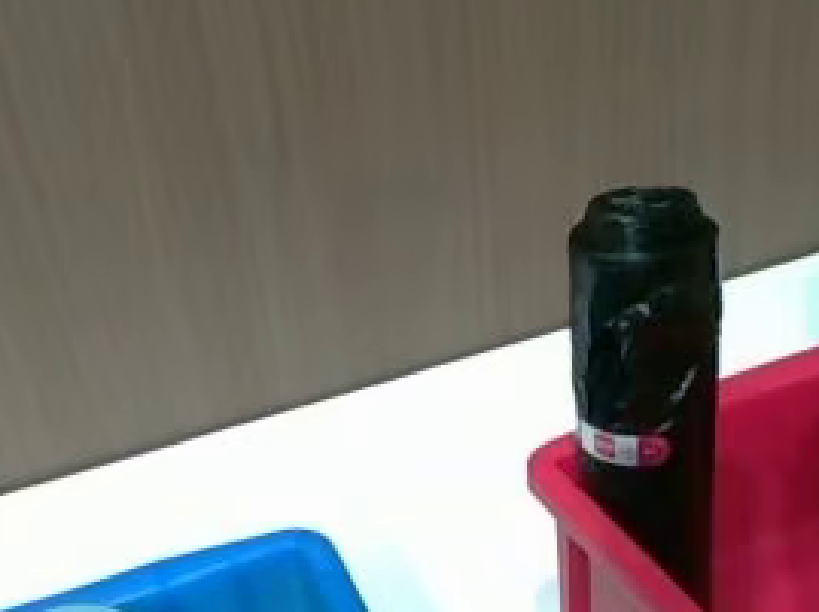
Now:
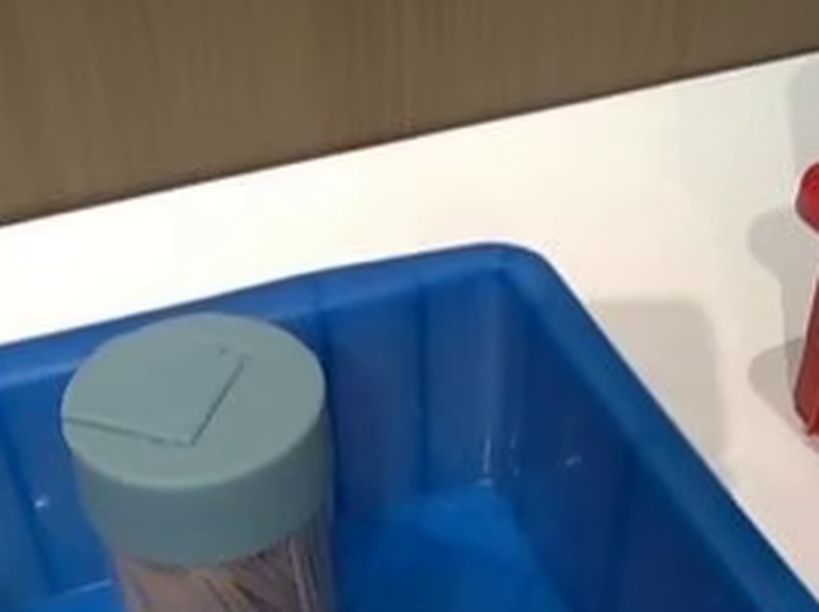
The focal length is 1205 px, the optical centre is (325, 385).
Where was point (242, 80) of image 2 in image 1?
[145, 379]
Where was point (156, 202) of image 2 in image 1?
[82, 480]
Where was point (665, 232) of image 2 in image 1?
[483, 481]
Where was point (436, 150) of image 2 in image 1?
[309, 420]
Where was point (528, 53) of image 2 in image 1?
[378, 336]
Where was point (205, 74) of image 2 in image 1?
[115, 377]
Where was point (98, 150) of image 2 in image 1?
[33, 442]
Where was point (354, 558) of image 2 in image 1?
out of view
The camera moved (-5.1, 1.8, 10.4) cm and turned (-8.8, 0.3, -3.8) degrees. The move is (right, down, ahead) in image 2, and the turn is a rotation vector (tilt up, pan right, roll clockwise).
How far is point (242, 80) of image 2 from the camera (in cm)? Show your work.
Same point in image 1: (145, 379)
Lens distortion: small
Corrected for the turn = (145, 379) rotated by (8.8, -0.3, 3.8) degrees = (143, 180)
Disparity in y = 180 − 80 = 100 px
Pixels from centre = 180 − 385 = -205 px
Depth = (focal length × move down − pixels from centre × move ahead) / disparity = (1205 × 1.8 − (-205) × 10.4) / 100 = (2169 − (-2132)) / 100 = 4301 / 100 = 43.0 cm
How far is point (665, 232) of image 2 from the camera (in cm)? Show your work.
Same point in image 1: (483, 481)
Lens distortion: small
Corrected for the turn = (483, 481) rotated by (8.8, -0.3, 3.8) degrees = (476, 306)
Disparity in x = 476 − 665 = -189 px
Pixels from centre = 476 − 325 = 151 px
Depth = (focal length × move right − pixels from centre × move ahead) / disparity = (1205 × (-5.1) − 151 × 10.4) / (-189) = (-6145.5 − 1570.4) / (-189) = -7715.9 / (-189) = 40.8 cm
